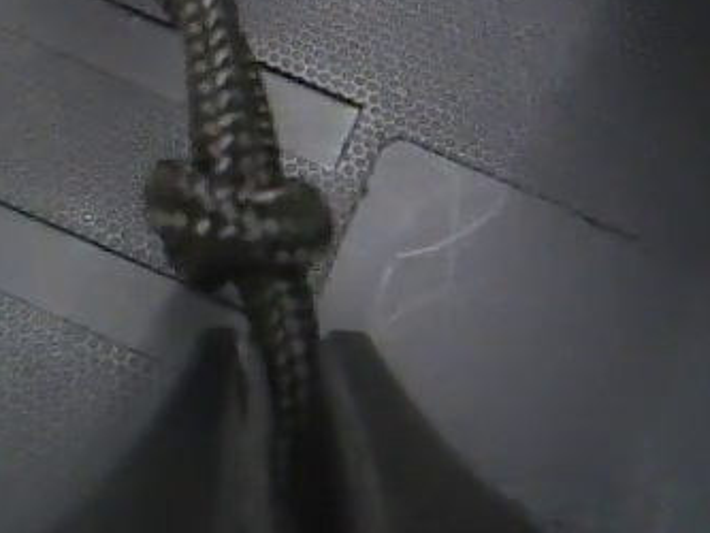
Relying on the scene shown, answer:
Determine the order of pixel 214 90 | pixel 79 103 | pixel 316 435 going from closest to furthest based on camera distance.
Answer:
pixel 316 435
pixel 214 90
pixel 79 103

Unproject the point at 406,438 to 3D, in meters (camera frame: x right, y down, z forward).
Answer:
(0.004, 0.015, 0.093)

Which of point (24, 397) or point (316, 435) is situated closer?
point (316, 435)

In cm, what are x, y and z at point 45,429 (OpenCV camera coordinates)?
(-4.1, 2.2, 14.0)

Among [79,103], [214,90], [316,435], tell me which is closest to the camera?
[316,435]

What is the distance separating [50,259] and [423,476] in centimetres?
7.9

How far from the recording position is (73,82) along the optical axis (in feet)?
0.501

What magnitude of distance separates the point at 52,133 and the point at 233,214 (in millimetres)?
45

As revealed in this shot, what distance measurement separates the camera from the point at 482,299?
0.152 metres

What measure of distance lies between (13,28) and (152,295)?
0.154ft

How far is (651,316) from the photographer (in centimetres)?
15.4

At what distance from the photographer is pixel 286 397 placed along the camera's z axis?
0.103m

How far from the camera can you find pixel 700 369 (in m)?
0.152

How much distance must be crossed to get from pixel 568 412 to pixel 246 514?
79mm

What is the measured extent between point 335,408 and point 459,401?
0.053 m

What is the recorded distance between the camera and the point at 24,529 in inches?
5.39

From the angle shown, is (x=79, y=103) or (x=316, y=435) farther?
(x=79, y=103)

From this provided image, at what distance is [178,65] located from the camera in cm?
15.5

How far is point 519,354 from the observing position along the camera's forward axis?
0.493ft

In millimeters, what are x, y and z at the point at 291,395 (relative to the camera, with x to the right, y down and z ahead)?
(-6, 13, 104)

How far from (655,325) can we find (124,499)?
0.311 ft

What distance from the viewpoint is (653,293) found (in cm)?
15.5

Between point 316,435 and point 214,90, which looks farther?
point 214,90
